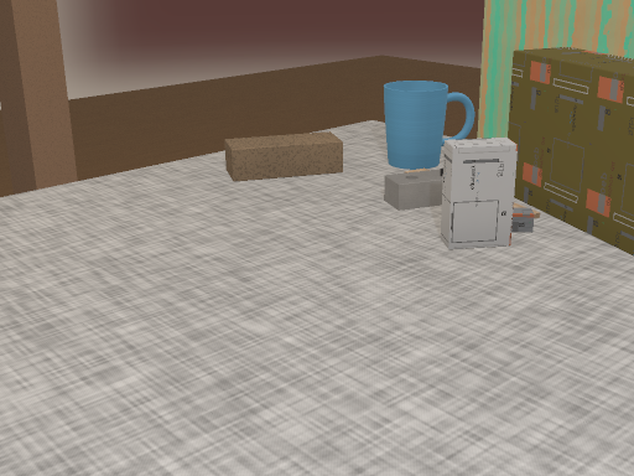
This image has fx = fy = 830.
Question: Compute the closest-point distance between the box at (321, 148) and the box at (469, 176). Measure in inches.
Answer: 9 inches

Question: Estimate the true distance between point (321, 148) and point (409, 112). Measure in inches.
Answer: 4 inches

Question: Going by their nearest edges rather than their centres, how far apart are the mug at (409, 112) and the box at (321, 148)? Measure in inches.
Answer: 2 inches

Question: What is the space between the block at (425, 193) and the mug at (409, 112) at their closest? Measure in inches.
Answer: 4 inches

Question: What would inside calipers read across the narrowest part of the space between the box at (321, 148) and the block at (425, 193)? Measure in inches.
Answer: 4 inches

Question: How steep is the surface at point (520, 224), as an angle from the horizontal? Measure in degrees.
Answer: 89°

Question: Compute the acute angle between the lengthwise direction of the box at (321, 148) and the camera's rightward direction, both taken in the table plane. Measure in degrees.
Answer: 15°

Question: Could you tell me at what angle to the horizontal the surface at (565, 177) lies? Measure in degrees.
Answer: 90°

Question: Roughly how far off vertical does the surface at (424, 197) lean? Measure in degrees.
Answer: 0°

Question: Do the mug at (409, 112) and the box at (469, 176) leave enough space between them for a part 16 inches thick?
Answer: Nope

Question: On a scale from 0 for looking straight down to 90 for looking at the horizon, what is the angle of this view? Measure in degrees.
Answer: 70°

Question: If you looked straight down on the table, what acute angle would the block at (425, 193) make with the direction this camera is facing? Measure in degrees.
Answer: 71°

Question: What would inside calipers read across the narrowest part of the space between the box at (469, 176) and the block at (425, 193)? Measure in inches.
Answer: 4 inches

